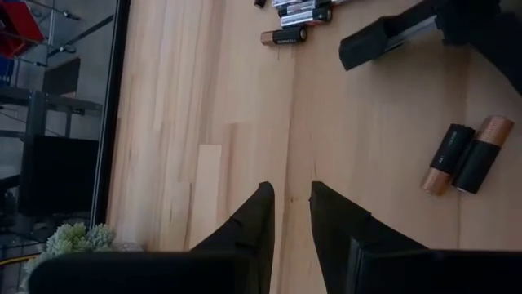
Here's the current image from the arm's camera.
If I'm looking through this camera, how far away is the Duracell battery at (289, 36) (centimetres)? It's 25.7 cm away.
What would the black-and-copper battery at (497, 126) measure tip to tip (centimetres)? I'd guess 5.0 cm.
